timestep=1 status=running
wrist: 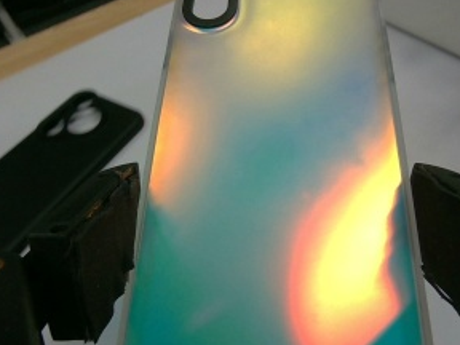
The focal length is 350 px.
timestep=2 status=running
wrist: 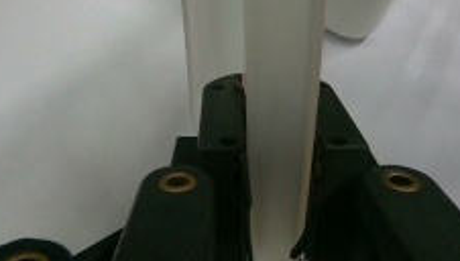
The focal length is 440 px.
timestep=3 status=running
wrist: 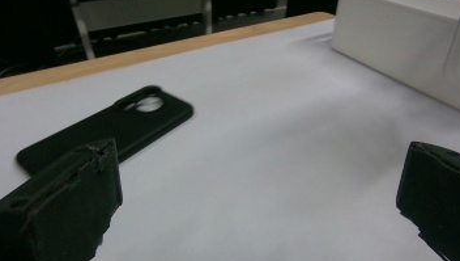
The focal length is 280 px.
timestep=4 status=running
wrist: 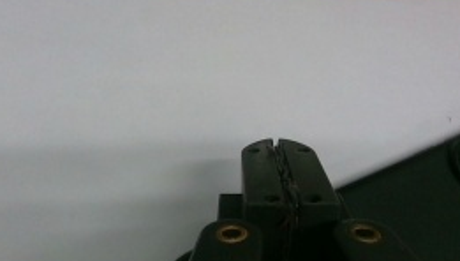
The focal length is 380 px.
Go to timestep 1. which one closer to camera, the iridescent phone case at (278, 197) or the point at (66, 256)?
the point at (66, 256)
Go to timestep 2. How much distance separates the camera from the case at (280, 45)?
about 65 mm
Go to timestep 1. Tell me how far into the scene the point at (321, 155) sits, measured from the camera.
about 92 mm
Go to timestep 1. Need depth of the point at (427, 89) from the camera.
about 308 mm
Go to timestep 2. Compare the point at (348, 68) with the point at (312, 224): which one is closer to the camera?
the point at (312, 224)
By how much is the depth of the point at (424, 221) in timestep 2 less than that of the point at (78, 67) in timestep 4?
79 mm
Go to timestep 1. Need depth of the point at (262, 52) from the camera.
about 105 mm
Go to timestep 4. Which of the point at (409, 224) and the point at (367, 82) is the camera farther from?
the point at (367, 82)
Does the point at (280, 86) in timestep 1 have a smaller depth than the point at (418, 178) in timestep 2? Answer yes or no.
no
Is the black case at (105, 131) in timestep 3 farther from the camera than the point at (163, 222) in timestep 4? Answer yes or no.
yes
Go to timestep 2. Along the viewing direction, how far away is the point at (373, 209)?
about 69 mm
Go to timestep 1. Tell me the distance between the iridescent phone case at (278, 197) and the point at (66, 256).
about 51 mm
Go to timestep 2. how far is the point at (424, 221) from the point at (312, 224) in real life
about 22 mm
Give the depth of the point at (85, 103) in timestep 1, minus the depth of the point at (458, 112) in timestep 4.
158 mm
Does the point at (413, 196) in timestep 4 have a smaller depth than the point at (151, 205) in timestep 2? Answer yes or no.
no
